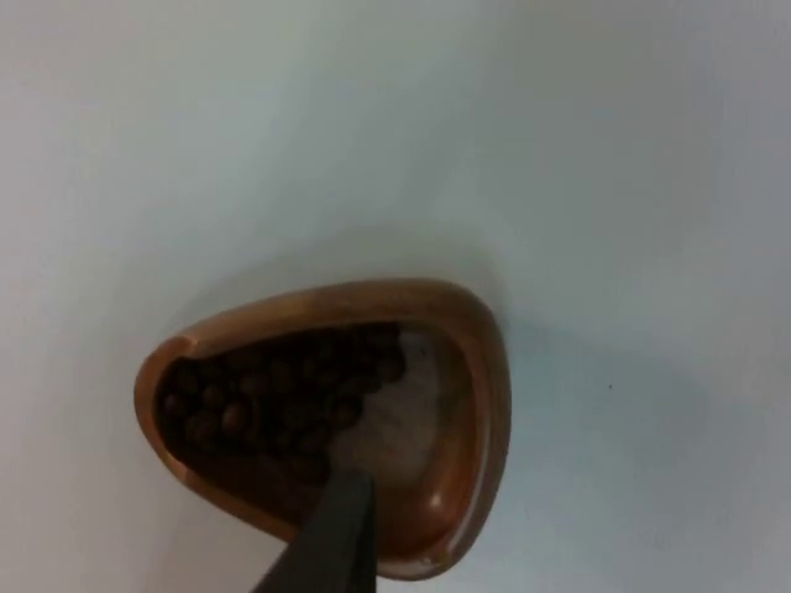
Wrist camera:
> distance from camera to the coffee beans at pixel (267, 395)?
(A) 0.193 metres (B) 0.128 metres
(A) 0.193 metres
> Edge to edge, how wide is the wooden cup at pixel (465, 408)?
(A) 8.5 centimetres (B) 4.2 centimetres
(A) 8.5 centimetres
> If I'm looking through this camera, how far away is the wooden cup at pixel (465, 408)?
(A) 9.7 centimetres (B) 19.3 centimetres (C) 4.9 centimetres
(B) 19.3 centimetres
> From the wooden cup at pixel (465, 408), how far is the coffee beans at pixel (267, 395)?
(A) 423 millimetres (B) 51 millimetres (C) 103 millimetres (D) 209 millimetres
(B) 51 millimetres
